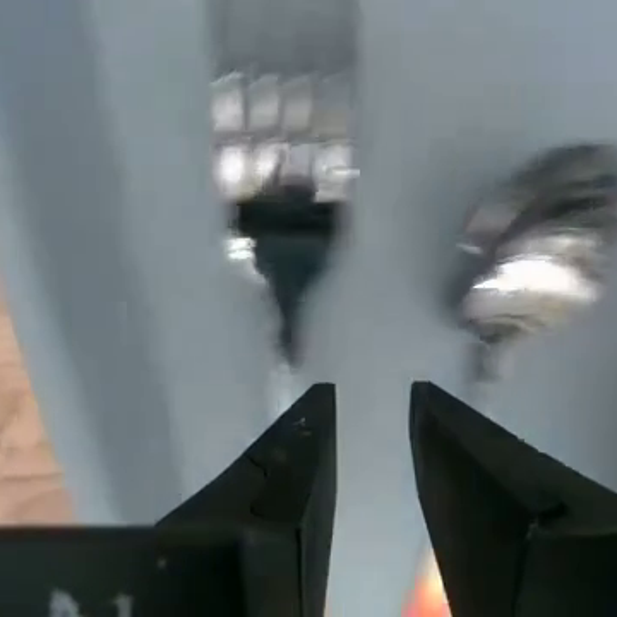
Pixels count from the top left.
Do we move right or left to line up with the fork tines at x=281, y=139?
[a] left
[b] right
[a] left
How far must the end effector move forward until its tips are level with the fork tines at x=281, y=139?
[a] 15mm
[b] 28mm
[b] 28mm
